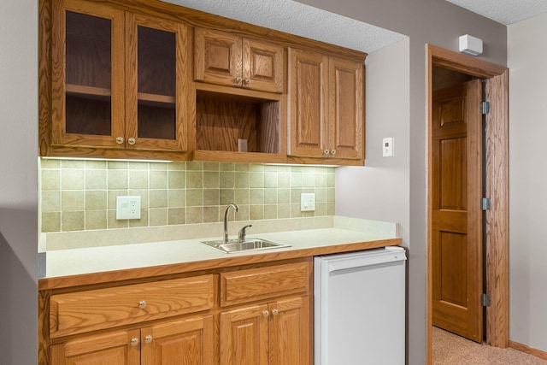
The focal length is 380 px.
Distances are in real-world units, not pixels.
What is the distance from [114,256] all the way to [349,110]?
5.40 feet

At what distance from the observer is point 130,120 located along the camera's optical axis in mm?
1778

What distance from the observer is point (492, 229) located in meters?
2.81

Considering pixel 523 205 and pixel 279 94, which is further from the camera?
pixel 523 205

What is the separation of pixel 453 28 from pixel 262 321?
85.9 inches

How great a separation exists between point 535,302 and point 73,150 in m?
3.04

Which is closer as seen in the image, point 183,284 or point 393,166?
point 183,284

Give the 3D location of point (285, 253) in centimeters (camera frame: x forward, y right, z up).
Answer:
(187, 6, -35)

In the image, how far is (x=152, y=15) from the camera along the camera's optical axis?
1.83 meters

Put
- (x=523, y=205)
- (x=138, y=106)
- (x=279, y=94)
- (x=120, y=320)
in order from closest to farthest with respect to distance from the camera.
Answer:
(x=120, y=320)
(x=138, y=106)
(x=279, y=94)
(x=523, y=205)

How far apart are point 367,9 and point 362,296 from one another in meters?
1.59

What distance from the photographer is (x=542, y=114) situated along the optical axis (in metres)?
2.57

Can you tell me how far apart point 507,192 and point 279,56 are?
195 centimetres

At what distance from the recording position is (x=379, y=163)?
8.04 feet

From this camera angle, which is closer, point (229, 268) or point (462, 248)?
point (229, 268)

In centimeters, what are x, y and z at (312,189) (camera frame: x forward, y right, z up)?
(270, 28, -5)

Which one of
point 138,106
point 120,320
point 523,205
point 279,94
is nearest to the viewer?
point 120,320

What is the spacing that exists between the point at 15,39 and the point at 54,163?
2.31 feet

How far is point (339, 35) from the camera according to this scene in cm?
225

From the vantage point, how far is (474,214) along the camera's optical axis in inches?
114

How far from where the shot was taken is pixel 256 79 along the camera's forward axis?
6.98ft

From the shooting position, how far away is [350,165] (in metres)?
2.49

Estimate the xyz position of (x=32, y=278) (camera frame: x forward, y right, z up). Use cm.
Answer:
(133, -85, -34)
